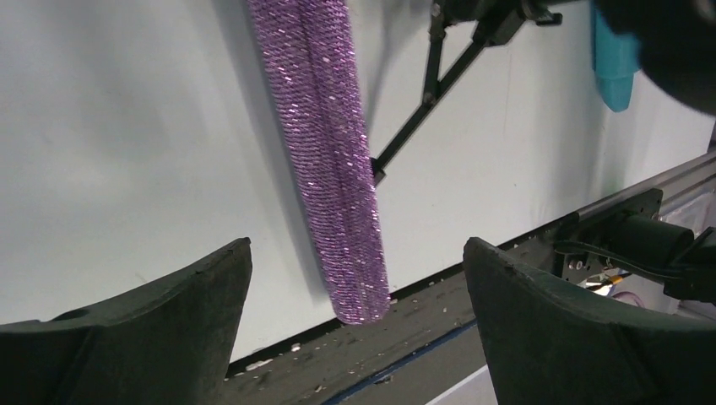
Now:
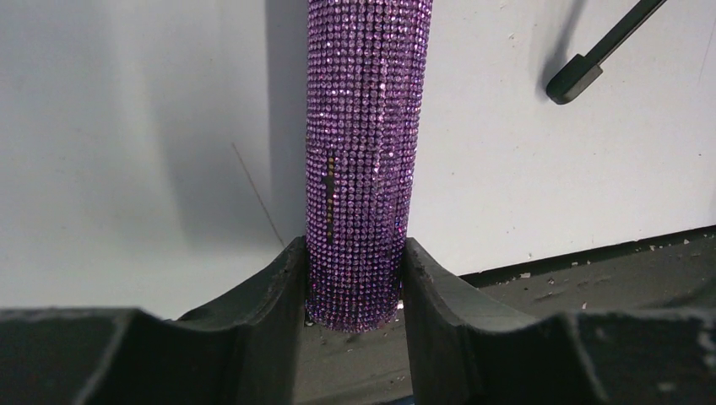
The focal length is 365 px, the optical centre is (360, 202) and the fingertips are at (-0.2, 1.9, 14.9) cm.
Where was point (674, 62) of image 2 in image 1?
[479, 130]
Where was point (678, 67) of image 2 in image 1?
[484, 133]
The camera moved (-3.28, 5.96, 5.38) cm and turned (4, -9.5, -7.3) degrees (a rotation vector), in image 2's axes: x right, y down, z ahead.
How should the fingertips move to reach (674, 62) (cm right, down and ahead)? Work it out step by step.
Match in image 1: (479, 130)
Lens distortion: small
With the camera's turn undone = (479, 130) rotated by (-4, 9.5, 7.3) degrees = (556, 172)
Shift in x = 556 − 674 = -118 px
Pixels from centre = 556 − 360 = 196 px
Depth = (focal length × move right − pixels from centre × move ahead) ÷ shift = (365 × (-3.28) − 196 × 5.38) ÷ (-118) = (-1197.2 − 1054.48) ÷ (-118) = -2251.68 ÷ (-118) = 19.1 cm
Right of the camera ≈ 16.6 cm
Down from the camera ≈ -7.5 cm
From the fingertips = (right, down, depth) − fingertips = (16.6, -7.5, 19.1) − (-0.2, 1.9, 14.9) = (16.8, -9.4, 4.2) cm
Between the fingers? no
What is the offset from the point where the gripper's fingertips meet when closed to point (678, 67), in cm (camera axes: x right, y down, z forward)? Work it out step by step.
Match in image 1: (484, 133)
Lens distortion: small
With the camera's turn undone = (484, 133) rotated by (-4, 9.5, 7.3) degrees = (561, 176)
Shift in x = 561 − 678 = -117 px
Pixels from centre = 561 − 360 = 201 px
Depth = (focal length × move right − pixels from centre × move ahead) ÷ shift = (365 × (-3.28) − 201 × 5.38) ÷ (-117) = (-1197.2 − 1081.38) ÷ (-117) = -2278.58 ÷ (-117) = 19.5 cm
Right of the camera ≈ 17.2 cm
Down from the camera ≈ -7.3 cm
From the fingertips = (right, down, depth) − fingertips = (17.2, -7.3, 19.5) − (-0.2, 1.9, 14.9) = (17.4, -9.2, 4.6) cm
Between the fingers? no
